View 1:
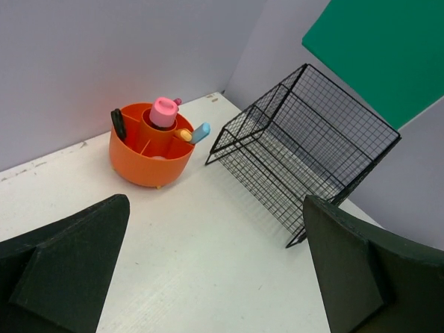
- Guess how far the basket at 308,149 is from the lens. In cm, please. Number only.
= 81.5
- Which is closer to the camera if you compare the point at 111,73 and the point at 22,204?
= point at 22,204
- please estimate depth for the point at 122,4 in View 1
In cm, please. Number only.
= 43.1
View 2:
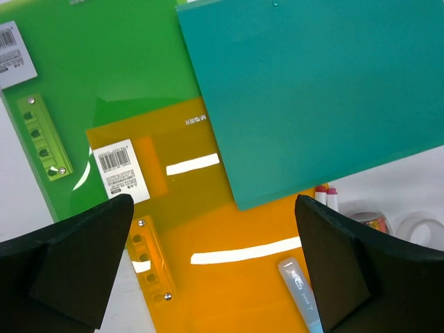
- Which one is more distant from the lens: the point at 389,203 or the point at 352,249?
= point at 389,203
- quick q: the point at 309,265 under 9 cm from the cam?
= No.
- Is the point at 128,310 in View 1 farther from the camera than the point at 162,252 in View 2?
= Yes.
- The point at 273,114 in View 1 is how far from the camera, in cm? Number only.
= 80.4
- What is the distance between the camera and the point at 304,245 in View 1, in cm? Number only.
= 60.0
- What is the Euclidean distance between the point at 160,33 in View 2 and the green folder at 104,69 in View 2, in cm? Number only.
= 7.8
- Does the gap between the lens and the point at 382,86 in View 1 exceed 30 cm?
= Yes.
